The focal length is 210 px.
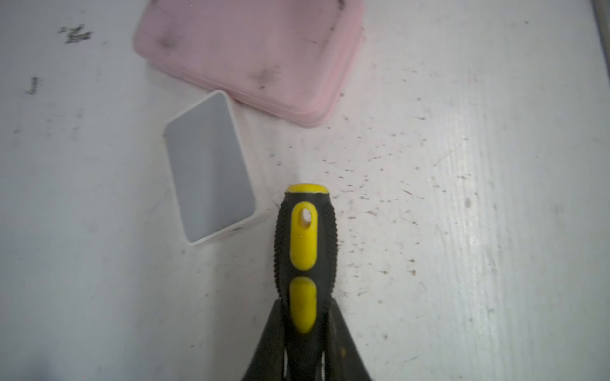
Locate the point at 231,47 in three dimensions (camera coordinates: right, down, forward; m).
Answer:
(-0.055, -0.100, 0.164)

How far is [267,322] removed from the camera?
72 millimetres

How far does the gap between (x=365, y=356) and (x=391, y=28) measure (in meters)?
0.22

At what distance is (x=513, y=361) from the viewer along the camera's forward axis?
119 millimetres

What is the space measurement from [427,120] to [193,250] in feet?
0.68

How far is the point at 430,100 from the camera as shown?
14.8cm

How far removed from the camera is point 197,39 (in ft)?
0.57

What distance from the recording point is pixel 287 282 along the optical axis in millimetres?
78

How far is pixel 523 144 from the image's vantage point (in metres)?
0.13

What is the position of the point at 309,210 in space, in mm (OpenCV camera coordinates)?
(2, 8, 79)

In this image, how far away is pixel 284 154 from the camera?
17.3cm

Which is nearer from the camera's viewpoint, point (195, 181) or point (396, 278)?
point (396, 278)

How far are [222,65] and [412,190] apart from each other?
6.45 inches

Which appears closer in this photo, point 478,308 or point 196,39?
point 478,308

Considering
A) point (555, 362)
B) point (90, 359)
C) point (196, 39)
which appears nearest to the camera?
point (555, 362)

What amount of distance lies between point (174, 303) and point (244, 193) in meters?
0.12

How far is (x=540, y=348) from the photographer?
116 mm
